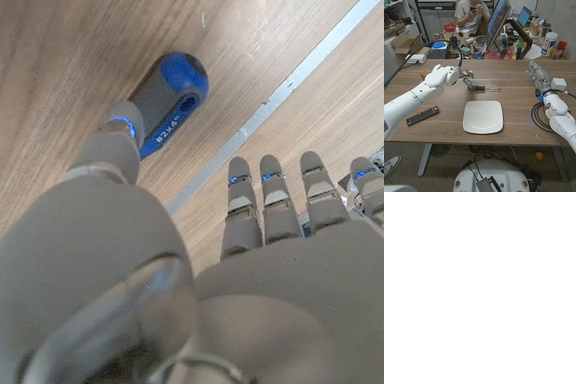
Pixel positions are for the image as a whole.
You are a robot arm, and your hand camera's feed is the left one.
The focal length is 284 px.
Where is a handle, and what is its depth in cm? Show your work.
Location: (164, 110)
Edge pixels: (141, 82), (183, 121)
Apparent size = √((183 - 141)² + (121 - 82)²) = 57 px
Actual size ≈ 3.3 cm
Depth = focal length · actual size / apparent size = 284 · 3.3 / 57 = 16.4 cm
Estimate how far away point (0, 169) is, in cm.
18.8
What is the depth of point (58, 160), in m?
0.202
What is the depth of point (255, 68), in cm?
21.3
